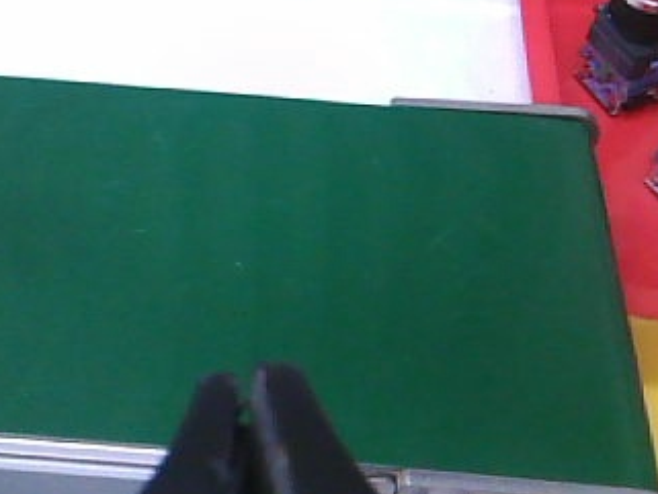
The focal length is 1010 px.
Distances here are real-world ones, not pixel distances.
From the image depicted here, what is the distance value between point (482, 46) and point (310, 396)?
436 millimetres

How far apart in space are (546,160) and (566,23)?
0.578 ft

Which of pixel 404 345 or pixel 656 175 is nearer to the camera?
pixel 404 345

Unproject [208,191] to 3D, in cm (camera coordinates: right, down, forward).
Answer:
(-4.3, -2.0, 35.7)

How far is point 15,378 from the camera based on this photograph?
1.004 ft

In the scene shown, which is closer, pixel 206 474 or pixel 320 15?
pixel 206 474

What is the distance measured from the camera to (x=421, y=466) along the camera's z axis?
0.992ft

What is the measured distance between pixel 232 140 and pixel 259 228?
0.04m

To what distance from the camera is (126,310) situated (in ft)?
1.06

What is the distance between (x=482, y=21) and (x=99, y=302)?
289mm

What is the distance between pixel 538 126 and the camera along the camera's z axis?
15.27 inches

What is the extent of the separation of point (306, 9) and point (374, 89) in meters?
0.07

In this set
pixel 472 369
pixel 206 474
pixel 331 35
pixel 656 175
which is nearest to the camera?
pixel 206 474

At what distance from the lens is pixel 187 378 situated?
31.2 centimetres

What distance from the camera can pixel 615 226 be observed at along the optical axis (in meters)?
0.45

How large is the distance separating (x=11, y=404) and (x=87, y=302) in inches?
1.62

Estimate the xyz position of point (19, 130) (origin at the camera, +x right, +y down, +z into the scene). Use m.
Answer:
(-0.115, -0.043, 0.365)

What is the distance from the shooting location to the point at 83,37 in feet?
1.62

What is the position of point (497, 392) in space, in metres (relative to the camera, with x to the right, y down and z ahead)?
(0.051, 0.044, 0.320)

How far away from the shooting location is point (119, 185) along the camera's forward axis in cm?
35.4

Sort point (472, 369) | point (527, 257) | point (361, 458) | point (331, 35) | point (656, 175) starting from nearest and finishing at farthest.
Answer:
1. point (361, 458)
2. point (472, 369)
3. point (527, 257)
4. point (656, 175)
5. point (331, 35)

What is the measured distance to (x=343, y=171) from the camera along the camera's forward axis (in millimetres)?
367

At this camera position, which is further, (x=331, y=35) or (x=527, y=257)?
(x=331, y=35)
